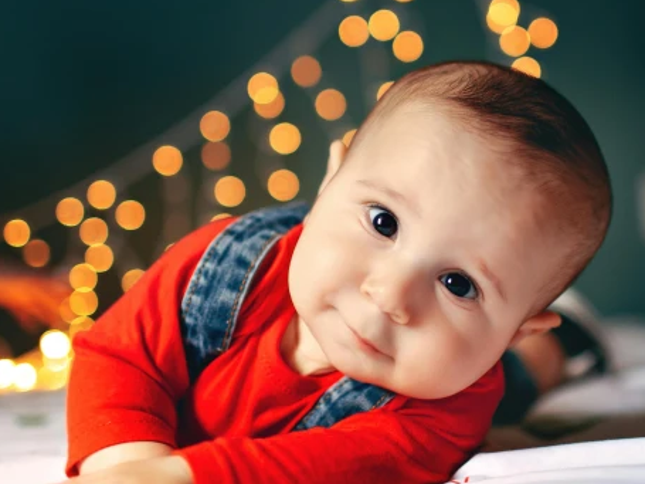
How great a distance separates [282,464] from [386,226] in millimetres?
204

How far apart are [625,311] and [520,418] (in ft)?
4.66

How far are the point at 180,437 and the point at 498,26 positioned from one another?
1.77m

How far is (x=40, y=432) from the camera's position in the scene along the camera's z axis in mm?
1070

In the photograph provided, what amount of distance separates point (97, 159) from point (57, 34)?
30 centimetres

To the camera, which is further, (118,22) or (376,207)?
(118,22)

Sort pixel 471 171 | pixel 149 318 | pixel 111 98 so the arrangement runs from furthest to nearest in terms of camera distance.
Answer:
pixel 111 98, pixel 149 318, pixel 471 171

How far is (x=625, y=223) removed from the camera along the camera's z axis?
7.82 feet

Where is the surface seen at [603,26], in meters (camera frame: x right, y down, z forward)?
(0.78, -0.60, 2.36)

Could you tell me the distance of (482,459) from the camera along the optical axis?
766 mm

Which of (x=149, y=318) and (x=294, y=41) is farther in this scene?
(x=294, y=41)

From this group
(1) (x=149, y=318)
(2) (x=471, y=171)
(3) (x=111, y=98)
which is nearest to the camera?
(2) (x=471, y=171)

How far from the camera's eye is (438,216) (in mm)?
681

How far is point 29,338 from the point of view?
2037 mm

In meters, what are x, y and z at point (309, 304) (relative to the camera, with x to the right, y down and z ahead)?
(-0.01, 0.05, 0.74)

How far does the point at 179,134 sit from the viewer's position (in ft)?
7.11

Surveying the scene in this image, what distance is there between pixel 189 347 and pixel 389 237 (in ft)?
0.80

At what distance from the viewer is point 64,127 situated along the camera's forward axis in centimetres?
208

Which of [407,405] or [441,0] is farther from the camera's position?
[441,0]

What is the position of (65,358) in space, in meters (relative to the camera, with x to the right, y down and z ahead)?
(-0.54, 0.25, 1.90)

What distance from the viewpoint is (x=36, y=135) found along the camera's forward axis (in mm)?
2054

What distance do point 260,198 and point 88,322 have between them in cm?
51

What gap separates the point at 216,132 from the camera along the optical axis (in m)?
2.19
